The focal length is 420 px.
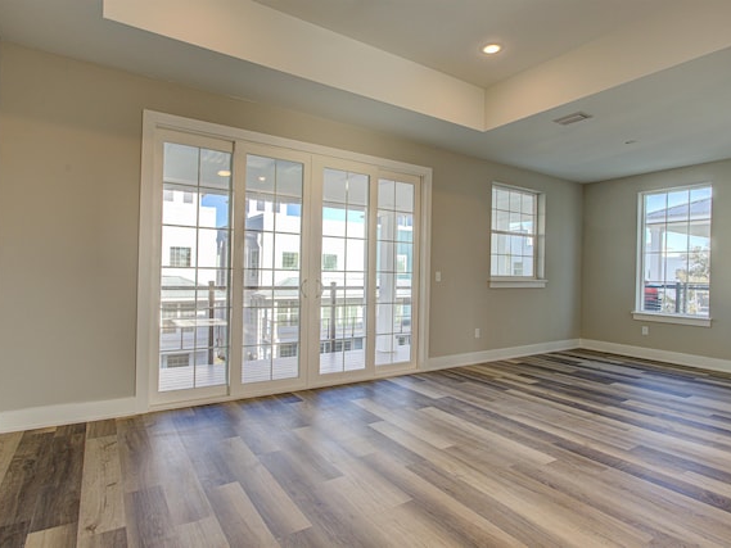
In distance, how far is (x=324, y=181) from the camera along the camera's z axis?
4.26 meters

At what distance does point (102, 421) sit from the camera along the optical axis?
317 cm

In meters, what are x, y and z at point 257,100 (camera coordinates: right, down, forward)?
(-0.96, -1.54, 3.78)

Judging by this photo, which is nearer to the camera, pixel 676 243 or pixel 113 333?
pixel 113 333

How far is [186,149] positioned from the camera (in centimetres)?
358

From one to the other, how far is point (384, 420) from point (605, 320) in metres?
4.85

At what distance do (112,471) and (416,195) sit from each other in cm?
382

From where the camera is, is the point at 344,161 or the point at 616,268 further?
the point at 616,268

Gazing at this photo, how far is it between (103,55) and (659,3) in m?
3.91

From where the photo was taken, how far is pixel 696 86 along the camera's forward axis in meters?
3.26

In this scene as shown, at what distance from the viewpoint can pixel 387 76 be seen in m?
3.70

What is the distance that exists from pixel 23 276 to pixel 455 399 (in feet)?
11.4

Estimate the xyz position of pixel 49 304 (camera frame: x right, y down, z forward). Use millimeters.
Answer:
(-2245, 219, 3058)

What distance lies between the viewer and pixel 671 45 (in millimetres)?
2945

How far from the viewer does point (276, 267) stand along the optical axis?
399cm

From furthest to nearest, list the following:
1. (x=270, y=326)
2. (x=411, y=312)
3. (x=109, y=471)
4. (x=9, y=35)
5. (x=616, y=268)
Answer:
(x=616, y=268) → (x=411, y=312) → (x=270, y=326) → (x=9, y=35) → (x=109, y=471)

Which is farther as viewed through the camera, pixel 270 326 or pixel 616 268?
pixel 616 268

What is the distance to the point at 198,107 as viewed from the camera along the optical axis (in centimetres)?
357

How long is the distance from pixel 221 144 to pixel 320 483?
285cm

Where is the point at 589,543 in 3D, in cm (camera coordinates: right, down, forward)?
(95, 115, 179)

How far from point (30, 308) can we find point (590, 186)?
719 cm

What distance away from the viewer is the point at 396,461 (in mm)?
2563

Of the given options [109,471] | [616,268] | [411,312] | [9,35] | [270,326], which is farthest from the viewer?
[616,268]
